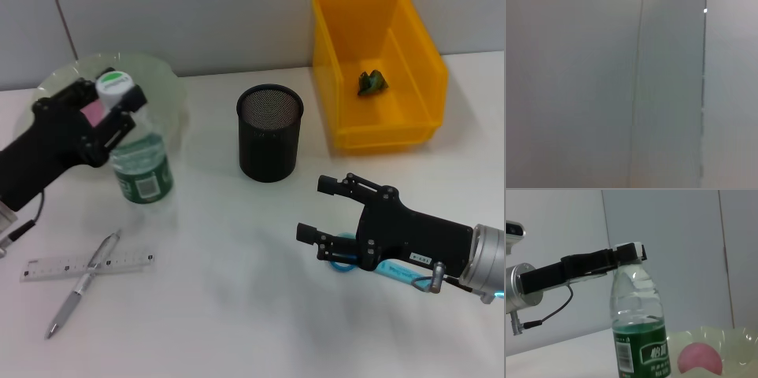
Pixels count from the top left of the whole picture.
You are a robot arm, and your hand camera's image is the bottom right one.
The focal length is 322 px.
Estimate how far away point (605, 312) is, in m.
0.95
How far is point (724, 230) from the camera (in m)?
0.60
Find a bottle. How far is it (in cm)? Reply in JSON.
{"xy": [640, 331], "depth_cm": 33.7}
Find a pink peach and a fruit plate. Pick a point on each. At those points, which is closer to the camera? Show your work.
Pink peach: pixel (699, 358), depth ≈ 49.4 cm
Fruit plate: pixel (738, 338), depth ≈ 58.4 cm
Compare the depths: 49.4 < 58.4
Answer: pink peach
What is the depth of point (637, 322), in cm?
34.0
